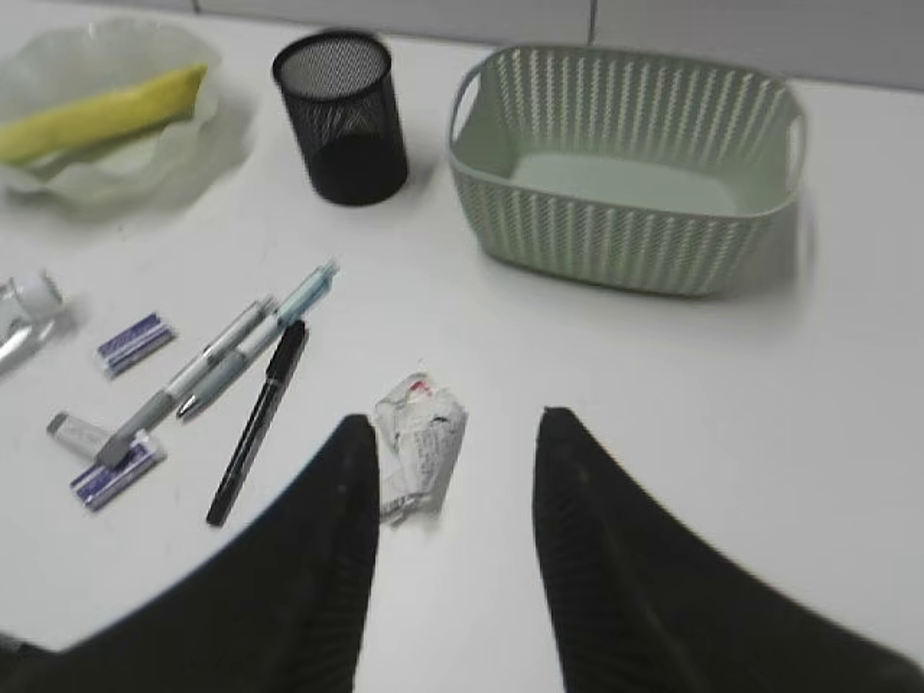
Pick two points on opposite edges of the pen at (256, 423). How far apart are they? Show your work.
Real span: about 13.4 cm
Edge pixels: (214, 526), (300, 321)
Span in pixels = sqrt((300 - 214)^2 + (526 - 321)^2) = 222 px
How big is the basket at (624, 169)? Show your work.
Real span: about 20.1 cm
Edge pixels: (449, 144), (795, 193)
Span in pixels = sqrt((795 - 449)^2 + (193 - 144)^2) = 349 px
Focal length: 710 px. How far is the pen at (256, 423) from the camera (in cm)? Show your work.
Distance = focal length * real span / span in pixels = 710 * 13.4 / 222 = 42.9 cm
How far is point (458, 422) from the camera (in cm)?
40.3
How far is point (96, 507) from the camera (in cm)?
39.3
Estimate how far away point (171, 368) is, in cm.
44.8
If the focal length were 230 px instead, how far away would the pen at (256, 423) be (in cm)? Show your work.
Distance = focal length * real span / span in pixels = 230 * 13.4 / 222 = 13.9 cm
